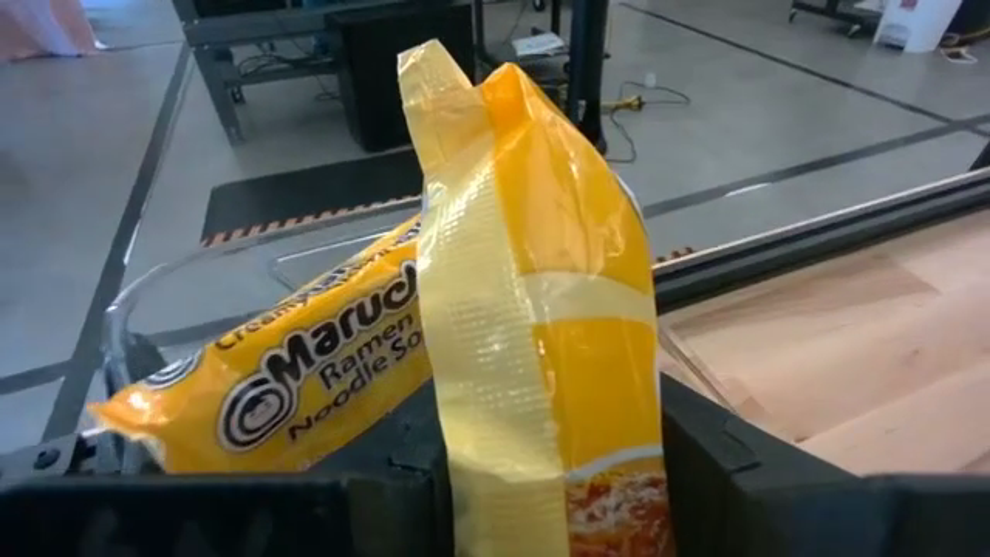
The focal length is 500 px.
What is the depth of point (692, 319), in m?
0.294
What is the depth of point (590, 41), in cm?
195.2
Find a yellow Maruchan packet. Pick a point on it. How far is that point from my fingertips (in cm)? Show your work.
Where the fingertips would meet: pixel (545, 370), depth ≈ 11.0 cm
Yellow Maruchan packet: pixel (537, 314), depth ≈ 6.9 cm
Ahead = object depth - fingertip depth = 6.9 - 11.0 = -4.1 cm
Right of the fingertips ≈ -0.5 cm
Down from the fingertips ≈ -1.5 cm
Straight-line distance = √(ahead² + right² + down²) = √((-4.1)² + (-0.5)² + (-1.5)²) = 4.4 cm
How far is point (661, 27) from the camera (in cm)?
376.4
